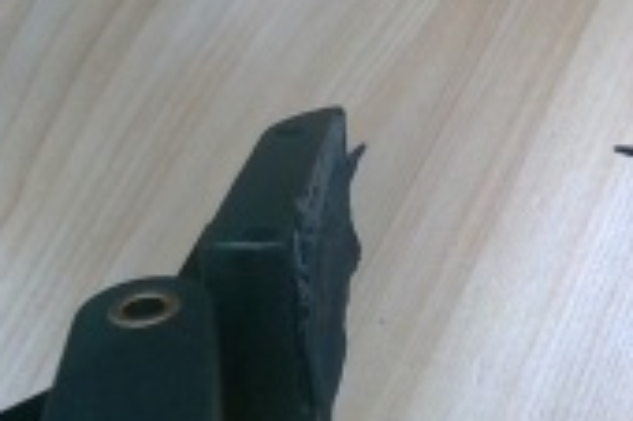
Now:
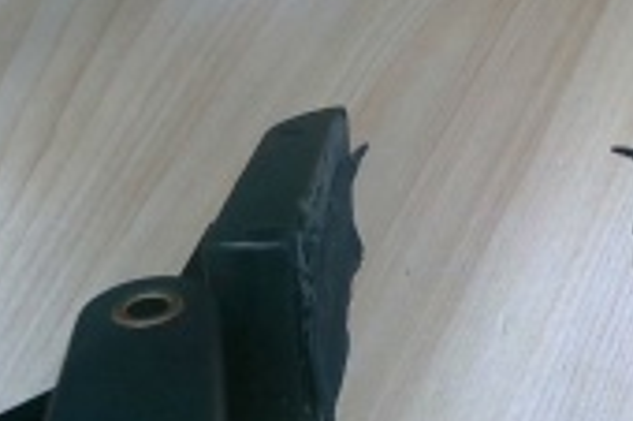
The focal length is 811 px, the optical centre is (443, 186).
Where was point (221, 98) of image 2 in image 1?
[190, 149]
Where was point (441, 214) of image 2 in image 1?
[415, 260]
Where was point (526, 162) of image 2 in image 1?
[501, 202]
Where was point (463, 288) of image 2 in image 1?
[438, 335]
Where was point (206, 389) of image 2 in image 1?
on the gripper
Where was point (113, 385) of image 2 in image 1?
on the gripper
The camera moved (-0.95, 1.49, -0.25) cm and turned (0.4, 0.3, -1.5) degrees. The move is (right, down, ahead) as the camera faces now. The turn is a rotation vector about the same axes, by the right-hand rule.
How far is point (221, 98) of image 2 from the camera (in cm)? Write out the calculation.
In image 1: (190, 149)
Lens distortion: small
Without the rotation = (190, 149) rotated by (-0.4, -0.3, 1.5) degrees = (186, 148)
Disparity in y = 148 - 98 = 50 px
Pixels from centre = 148 - 186 = -38 px
Depth = (focal length * move down - pixels from centre * move ahead) / disparity = (811 * 1.49 - (-38) * (-0.25)) / 50 = (1208.39 - 9.5) / 50 = 1198.89 / 50 = 24.0 cm
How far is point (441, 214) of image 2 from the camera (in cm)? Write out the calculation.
In image 1: (415, 260)
Lens distortion: small
Without the rotation = (415, 260) rotated by (-0.4, -0.3, 1.5) degrees = (409, 265)
Disparity in y = 265 - 214 = 51 px
Pixels from centre = 265 - 186 = 79 px
Depth = (focal length * move down - pixels from centre * move ahead) / disparity = (811 * 1.49 - 79 * (-0.25)) / 51 = (1208.39 - (-19.75)) / 51 = 1228.14 / 51 = 24.1 cm
